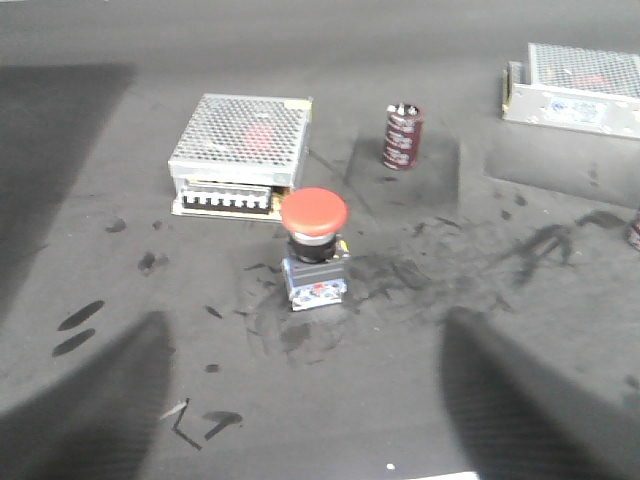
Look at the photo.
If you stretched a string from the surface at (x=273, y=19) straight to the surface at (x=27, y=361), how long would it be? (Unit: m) Best guess: 0.545 m.
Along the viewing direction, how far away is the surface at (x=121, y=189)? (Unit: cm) Its depth is about 41.5 cm.
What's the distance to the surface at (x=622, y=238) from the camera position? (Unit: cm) 36.9 cm from the camera.
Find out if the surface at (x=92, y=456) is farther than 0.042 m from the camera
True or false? True.
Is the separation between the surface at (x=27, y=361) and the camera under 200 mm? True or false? False.
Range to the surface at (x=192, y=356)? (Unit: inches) I'd estimate 11.8 in.
